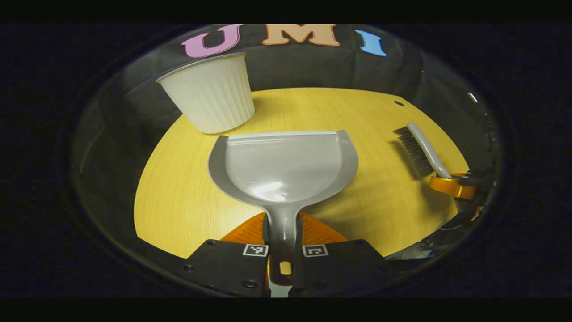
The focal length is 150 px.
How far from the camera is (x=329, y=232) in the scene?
0.094 meters

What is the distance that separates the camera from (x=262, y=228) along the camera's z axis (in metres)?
0.100

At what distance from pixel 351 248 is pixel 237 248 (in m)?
0.070

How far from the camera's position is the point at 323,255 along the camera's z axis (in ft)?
0.206

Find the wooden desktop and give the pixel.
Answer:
[178, 197]

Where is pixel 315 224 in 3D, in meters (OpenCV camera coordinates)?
(0.025, 0.060, 0.108)

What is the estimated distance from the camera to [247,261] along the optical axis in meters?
0.057

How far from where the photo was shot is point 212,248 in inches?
2.49

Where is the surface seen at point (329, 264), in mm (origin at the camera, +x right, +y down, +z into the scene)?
(23, 62, 53)

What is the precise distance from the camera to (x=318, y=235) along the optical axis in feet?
0.297

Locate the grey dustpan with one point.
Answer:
(286, 170)

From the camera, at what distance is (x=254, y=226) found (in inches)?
4.13

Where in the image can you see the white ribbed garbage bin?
[209,94]

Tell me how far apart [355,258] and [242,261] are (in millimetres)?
63

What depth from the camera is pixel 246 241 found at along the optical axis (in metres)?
0.082
